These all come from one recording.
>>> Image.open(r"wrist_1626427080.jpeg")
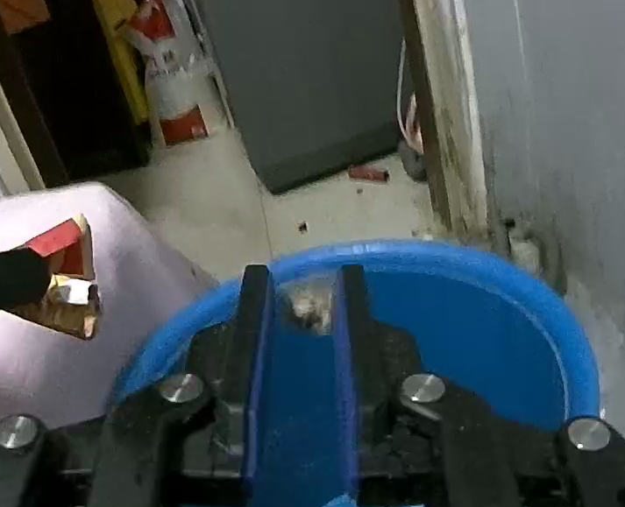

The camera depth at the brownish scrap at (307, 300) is 12.8 centimeters.
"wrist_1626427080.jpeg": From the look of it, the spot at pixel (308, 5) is 101.6 centimeters from the camera.
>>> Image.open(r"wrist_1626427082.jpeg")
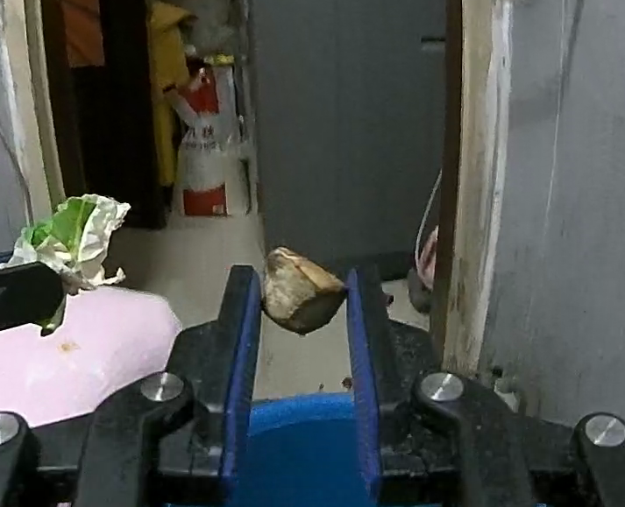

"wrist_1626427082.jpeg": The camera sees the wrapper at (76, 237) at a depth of 18.5 centimeters.
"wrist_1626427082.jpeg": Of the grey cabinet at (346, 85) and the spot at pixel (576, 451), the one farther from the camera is the grey cabinet at (346, 85).
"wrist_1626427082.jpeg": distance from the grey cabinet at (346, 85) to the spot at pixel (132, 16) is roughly 74.7 centimeters
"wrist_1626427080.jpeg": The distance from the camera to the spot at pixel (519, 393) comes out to 32.4 centimeters.
